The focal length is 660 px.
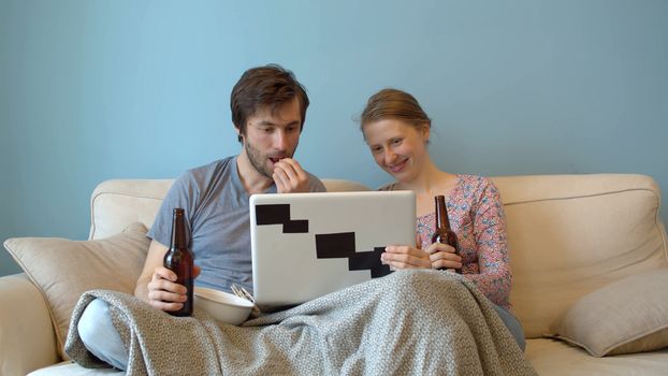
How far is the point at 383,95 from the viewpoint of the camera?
1885 millimetres

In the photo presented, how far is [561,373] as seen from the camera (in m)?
1.41

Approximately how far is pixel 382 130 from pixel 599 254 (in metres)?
0.71

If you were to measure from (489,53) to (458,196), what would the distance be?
25.9 inches

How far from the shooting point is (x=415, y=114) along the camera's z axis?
6.12 feet

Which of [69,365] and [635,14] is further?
[635,14]

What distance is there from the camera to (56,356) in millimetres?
1620

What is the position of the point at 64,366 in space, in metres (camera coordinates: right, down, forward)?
(-0.57, 0.38, 1.42)

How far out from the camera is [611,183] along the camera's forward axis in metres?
1.94

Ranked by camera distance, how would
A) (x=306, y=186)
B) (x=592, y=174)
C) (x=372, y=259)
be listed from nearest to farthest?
(x=372, y=259)
(x=306, y=186)
(x=592, y=174)

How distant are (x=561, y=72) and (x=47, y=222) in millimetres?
1834

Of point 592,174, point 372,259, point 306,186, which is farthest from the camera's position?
point 592,174

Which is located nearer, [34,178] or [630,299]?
[630,299]

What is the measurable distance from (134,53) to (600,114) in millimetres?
1596

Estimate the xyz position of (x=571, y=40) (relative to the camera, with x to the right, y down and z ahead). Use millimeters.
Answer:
(798, -495, 2229)

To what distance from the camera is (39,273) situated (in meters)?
1.64

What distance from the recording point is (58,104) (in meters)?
2.30

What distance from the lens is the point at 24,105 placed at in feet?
7.59

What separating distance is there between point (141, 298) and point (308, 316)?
47 centimetres

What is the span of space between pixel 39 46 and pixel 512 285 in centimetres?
176

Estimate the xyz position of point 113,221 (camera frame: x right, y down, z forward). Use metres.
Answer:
(-0.67, 0.10, 2.02)

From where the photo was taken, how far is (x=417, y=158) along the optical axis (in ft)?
6.14
